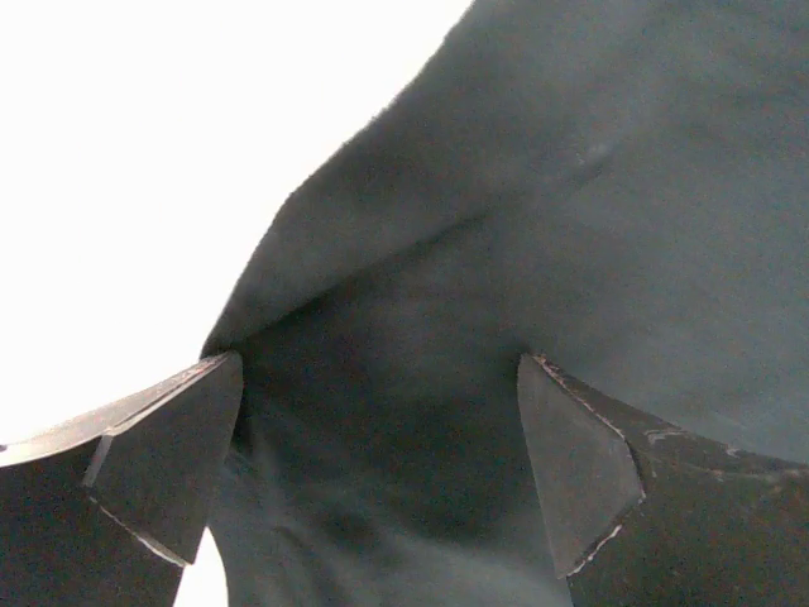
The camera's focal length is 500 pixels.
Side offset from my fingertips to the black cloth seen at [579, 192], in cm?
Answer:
5.4 cm to the right
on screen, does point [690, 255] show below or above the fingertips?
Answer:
Above
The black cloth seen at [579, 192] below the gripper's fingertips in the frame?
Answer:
No
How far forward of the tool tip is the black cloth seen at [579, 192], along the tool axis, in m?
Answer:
About 0.029 m
